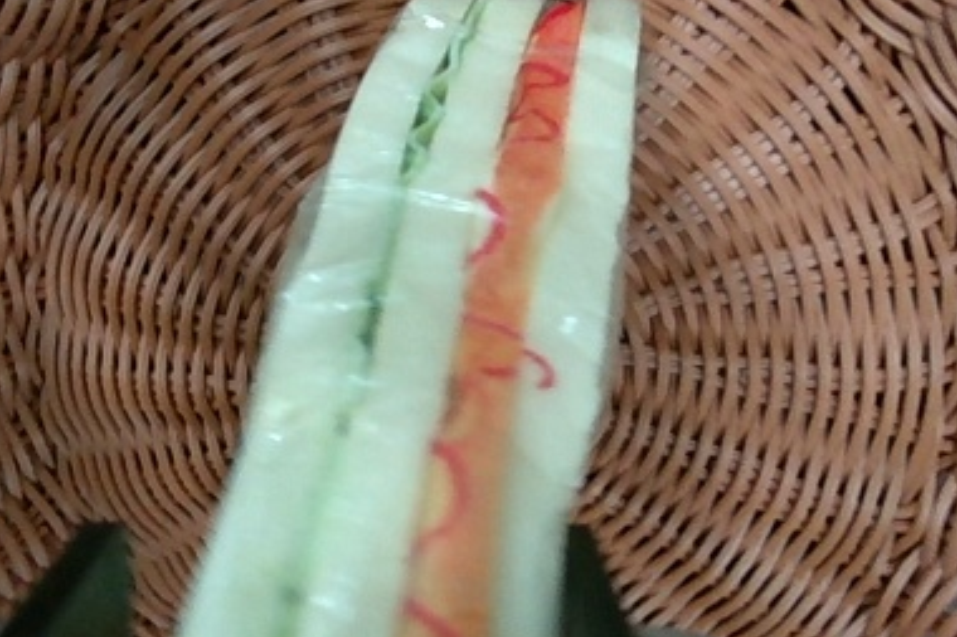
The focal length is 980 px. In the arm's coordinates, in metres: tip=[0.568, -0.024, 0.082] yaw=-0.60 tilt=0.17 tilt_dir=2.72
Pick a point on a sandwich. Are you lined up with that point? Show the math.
Sandwich: at (447, 388)
Going straight down, the gripper lands at: (342, 559)
Gap right in the picture ≈ 0.019 m
Gap up in the picture ≈ 0.036 m
Picture right, in the arm's axes = (cos(yaw), sin(yaw)) = (cos(-0.60), sin(-0.60)) = (0.825, -0.565)
Picture up, in the arm's axes = (-sin(yaw), cos(yaw)) = (0.565, 0.825)
Move = gap right × picture right + gap up × picture up = 0.019 × (0.825, -0.565) + 0.036 × (0.565, 0.825) = (0.036, 0.019) m
New position = tip + move = (0.568, -0.024) + (0.036, 0.019) = (0.604, -0.005) m
Distance to move = √(0.036² + 0.019²) = 0.041 m
Lined up (within 0.02 m)? 0.041 ≥ 0.02, so no
